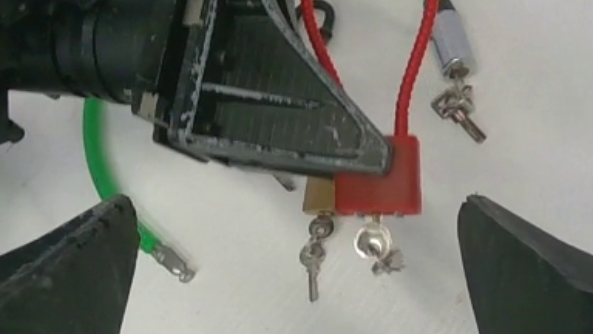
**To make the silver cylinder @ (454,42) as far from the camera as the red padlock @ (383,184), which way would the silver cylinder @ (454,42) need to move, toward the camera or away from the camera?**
Toward the camera

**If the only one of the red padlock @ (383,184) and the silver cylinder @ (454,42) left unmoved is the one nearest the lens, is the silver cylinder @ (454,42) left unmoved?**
No

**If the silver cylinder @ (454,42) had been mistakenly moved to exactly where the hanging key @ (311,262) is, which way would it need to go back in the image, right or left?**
Right

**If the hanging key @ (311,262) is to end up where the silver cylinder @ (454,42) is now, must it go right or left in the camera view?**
Right

